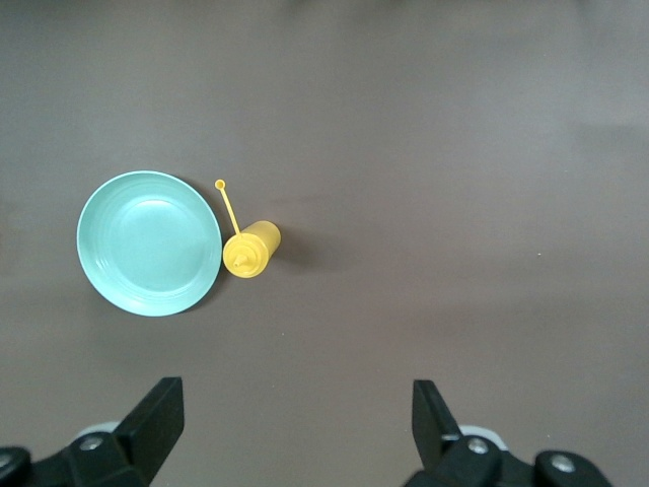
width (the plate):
19.9 centimetres
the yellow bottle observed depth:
40.0 centimetres
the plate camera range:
54.8 centimetres
